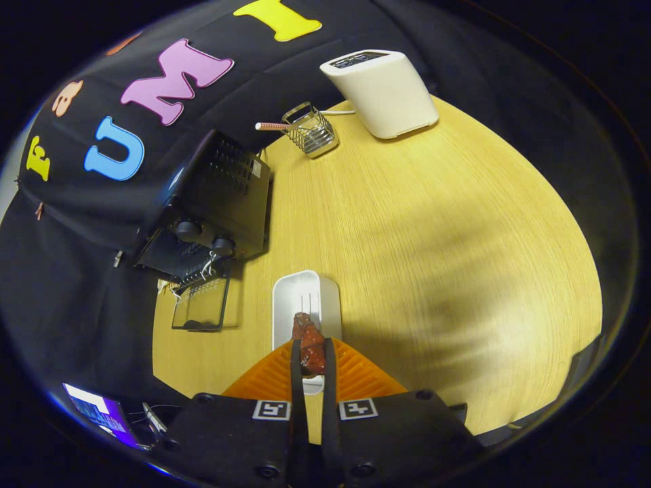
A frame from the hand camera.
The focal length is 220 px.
the black toaster oven located at (212, 203) observed depth (cm) ... 29
the wooden table located at (426, 271)/the white rectangular tray located at (304, 295) farther from lens ... white rectangular tray
the white pop-up toaster located at (382, 91) camera depth (cm) ... 21
3D distance between the wooden table located at (426, 271) and the point at (342, 314) (cm) ... 11
real distance the white rectangular tray located at (304, 295) to the point at (351, 358) (cm) ... 17
the point at (149, 226) observed depth (cm) ... 26
the point at (342, 314) range from camera (cm) ... 25
the point at (417, 219) distance from viewpoint (cm) ... 24
